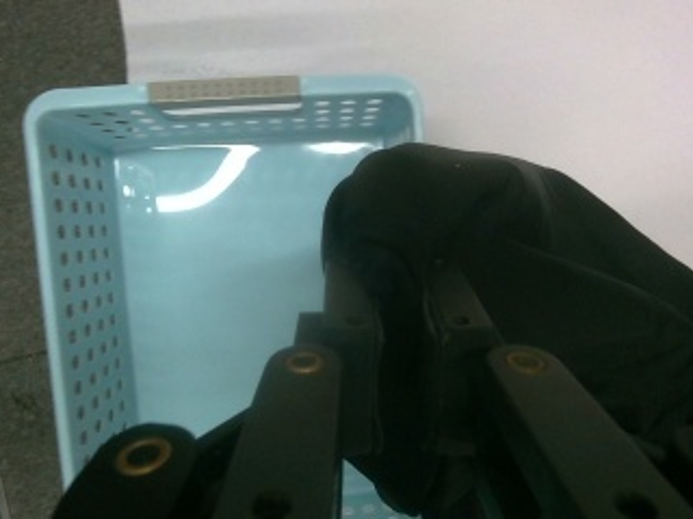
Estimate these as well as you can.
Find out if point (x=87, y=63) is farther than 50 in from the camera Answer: No
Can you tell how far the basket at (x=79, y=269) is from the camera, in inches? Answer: Depth: 10.7 in.
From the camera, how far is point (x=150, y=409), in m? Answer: Depth: 0.334 m.
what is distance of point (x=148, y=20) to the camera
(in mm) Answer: The camera is 316 mm from point (x=148, y=20).
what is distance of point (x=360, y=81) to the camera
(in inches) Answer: It's 9.9 in away.
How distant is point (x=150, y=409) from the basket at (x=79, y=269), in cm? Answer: approx 12.1 cm
